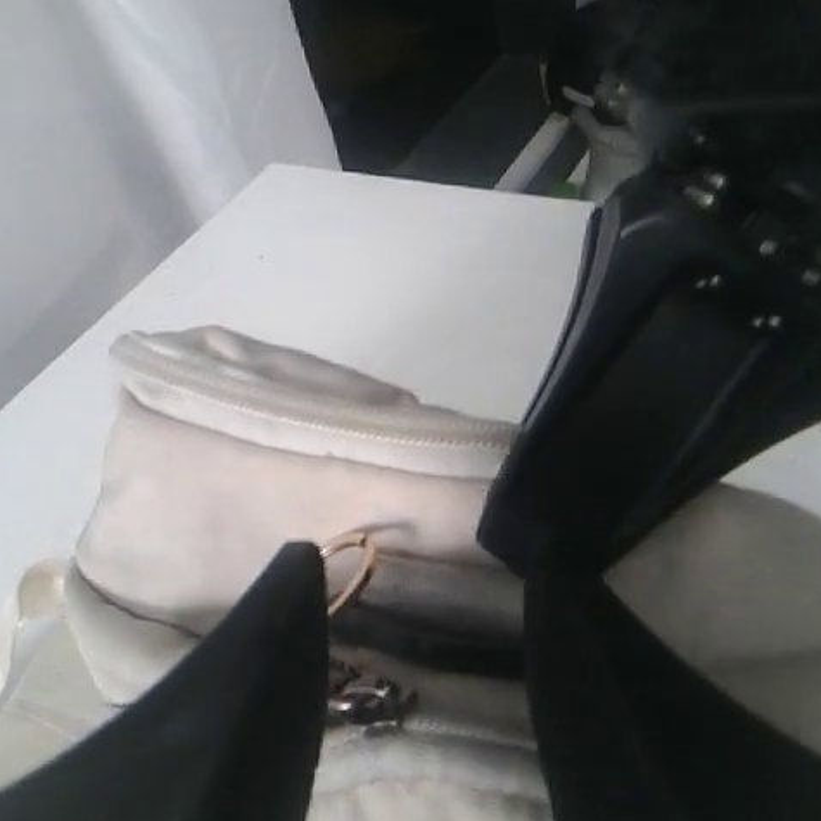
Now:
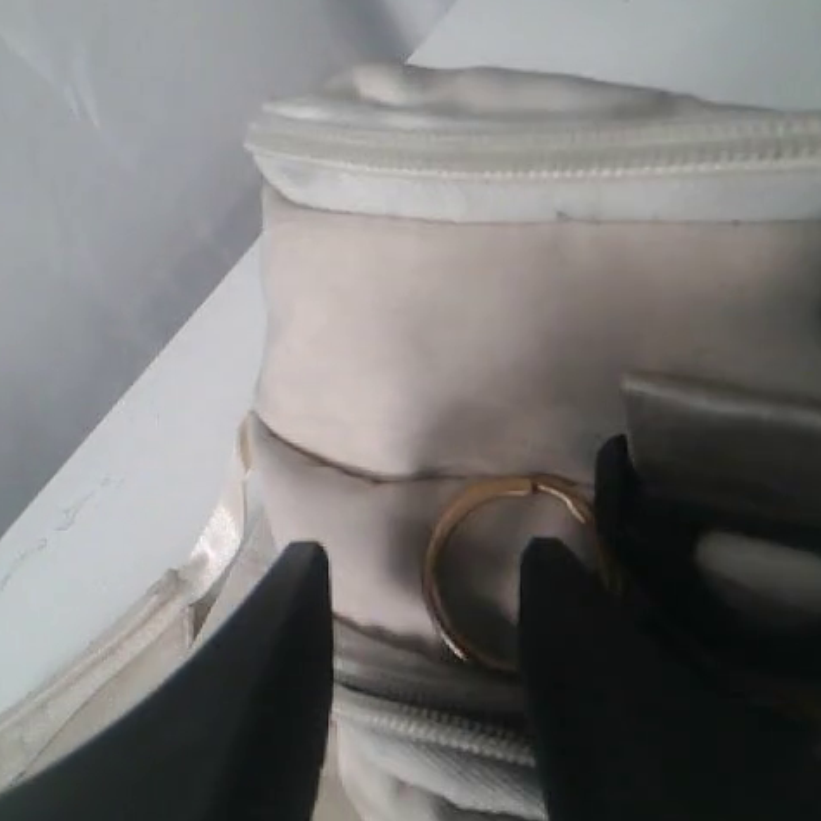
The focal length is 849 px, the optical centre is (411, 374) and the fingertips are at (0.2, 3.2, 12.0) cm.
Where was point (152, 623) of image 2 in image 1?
out of view
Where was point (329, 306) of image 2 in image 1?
[157, 484]
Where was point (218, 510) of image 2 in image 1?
out of view
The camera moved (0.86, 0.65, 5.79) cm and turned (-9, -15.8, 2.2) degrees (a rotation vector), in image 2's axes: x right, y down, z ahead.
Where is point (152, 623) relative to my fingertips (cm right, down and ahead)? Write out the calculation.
Same point in image 1: out of view, so can't triangulate
Estimated depth ≈ 33.7 cm
Right of the camera = (x - centre x) · depth / focal length = (152 - 411) · 33.7 / 849 = -10.3 cm
Down from the camera = (y - centre y) · depth / focal length = (623 - 374) · 33.7 / 849 = 9.9 cm
From the fingertips = (right, down, depth) - fingertips = (-10.3, 9.9, 33.7) - (0.2, 3.2, 12.0) = (-10.5, 6.7, 21.7) cm
Would the fingertips close on that exact spot? no
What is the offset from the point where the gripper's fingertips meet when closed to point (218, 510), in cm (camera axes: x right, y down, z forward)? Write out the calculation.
Same point in image 1: out of view, so can't triangulate
Estimated depth ≈ 34.2 cm
Right of the camera = (x - centre x) · depth / focal length = (218 - 411) · 34.2 / 849 = -7.8 cm
Down from the camera = (y - centre y) · depth / focal length = (510 - 374) · 34.2 / 849 = 5.5 cm
From the fingertips = (right, down, depth) - fingertips = (-7.8, 5.5, 34.2) - (0.2, 3.2, 12.0) = (-8.0, 2.3, 22.2) cm
Would the fingertips close on that exact spot? no
